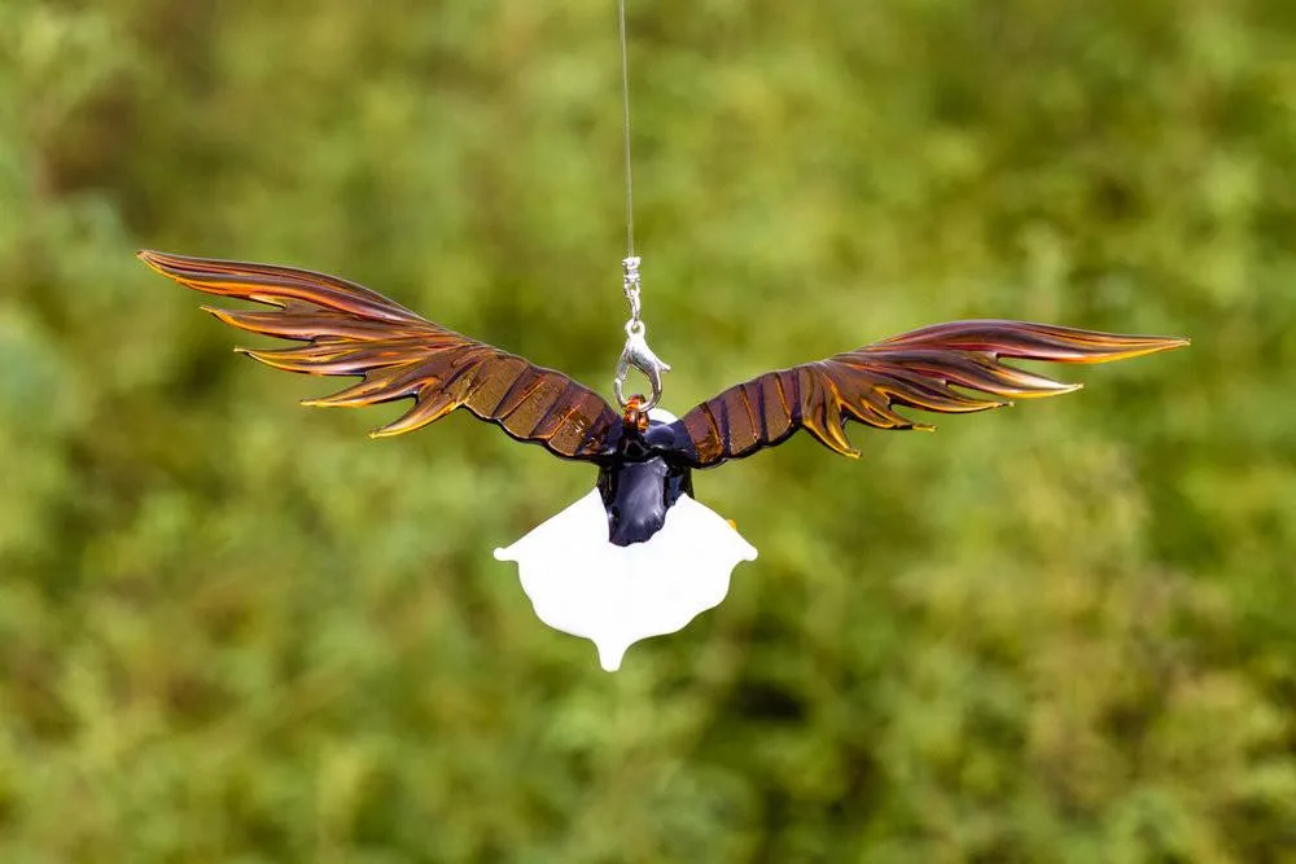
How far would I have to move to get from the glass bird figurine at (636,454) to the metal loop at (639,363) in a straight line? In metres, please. Roughly 0.020 m
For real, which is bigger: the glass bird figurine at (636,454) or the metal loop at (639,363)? The glass bird figurine
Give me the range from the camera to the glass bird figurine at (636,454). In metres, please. Roughly 0.266 m
